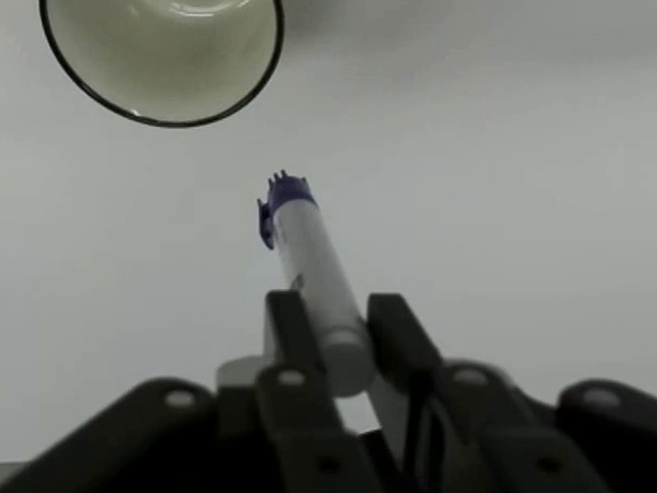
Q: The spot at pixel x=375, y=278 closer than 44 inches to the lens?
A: yes
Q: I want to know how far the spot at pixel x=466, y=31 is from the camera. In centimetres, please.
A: 40.2 centimetres
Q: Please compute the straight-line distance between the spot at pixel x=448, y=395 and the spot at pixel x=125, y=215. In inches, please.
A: 15.9 inches
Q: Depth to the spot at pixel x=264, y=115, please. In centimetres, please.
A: 44.0 centimetres
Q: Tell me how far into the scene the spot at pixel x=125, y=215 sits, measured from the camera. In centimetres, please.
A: 50.0 centimetres
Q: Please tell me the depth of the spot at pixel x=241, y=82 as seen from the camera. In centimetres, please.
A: 32.1 centimetres
